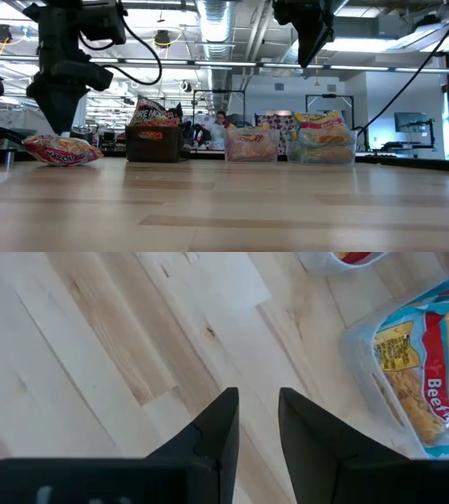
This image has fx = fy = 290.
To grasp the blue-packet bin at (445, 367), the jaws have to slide right.
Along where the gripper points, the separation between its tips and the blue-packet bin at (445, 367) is 10.1 cm.
